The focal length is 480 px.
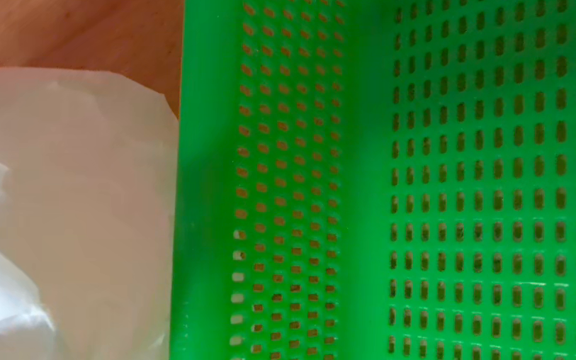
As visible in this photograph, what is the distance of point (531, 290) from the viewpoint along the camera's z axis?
204mm

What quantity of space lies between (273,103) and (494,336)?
125 mm

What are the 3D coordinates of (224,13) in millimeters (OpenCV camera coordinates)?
(-26, -56, 183)

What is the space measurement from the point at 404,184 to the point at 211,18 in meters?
0.111

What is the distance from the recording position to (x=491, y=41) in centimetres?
22.7

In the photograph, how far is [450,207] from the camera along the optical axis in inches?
8.75

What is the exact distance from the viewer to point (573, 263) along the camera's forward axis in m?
0.201

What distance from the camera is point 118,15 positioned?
34.7cm

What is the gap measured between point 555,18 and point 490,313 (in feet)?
0.359

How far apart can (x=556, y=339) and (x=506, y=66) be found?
0.102 metres

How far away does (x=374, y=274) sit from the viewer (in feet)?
0.754

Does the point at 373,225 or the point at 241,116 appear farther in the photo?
the point at 373,225

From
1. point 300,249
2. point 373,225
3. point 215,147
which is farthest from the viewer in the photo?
point 373,225

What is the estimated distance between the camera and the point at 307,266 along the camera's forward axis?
8.22 inches

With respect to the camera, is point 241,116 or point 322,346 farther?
point 322,346

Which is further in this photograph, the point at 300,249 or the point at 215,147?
the point at 300,249

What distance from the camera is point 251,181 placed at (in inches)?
7.30

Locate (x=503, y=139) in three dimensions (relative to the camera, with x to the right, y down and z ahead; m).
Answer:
(0.083, -0.013, 0.218)

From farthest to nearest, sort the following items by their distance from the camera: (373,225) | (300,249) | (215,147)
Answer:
(373,225) → (300,249) → (215,147)

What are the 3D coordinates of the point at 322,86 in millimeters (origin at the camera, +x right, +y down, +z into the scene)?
(12, -38, 228)

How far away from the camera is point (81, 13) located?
1.206 ft

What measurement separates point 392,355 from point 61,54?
32.5cm

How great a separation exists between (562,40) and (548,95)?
2.1 cm
